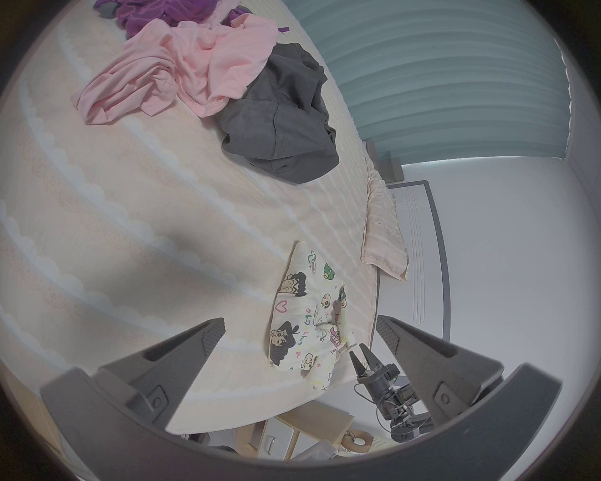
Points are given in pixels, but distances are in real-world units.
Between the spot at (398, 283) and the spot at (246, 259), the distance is 972 mm.
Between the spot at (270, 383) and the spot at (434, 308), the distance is 931 mm.
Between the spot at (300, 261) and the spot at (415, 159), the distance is 1745 mm.
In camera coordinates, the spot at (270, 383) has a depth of 223 mm.
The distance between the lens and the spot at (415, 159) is 1293 mm.
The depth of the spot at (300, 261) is 270 mm.
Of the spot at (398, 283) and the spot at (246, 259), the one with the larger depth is the spot at (398, 283).
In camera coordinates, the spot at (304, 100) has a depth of 223 mm.
